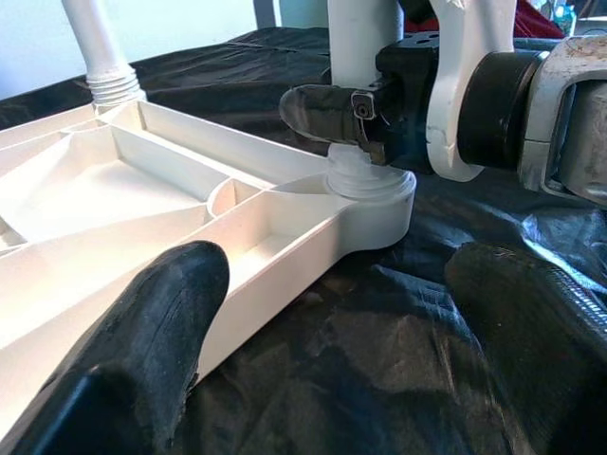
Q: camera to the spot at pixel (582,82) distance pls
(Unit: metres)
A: Close to 0.119 metres.
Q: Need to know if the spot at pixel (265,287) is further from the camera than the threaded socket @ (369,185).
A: No
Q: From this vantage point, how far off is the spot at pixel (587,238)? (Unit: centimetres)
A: 20.7 centimetres, roughly.
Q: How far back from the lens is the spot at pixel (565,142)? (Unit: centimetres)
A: Approximately 12.8 centimetres.
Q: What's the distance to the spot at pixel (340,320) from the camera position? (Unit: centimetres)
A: Close to 17.9 centimetres.
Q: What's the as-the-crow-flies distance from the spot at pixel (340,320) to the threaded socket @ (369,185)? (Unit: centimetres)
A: Straight line: 7.0 centimetres.
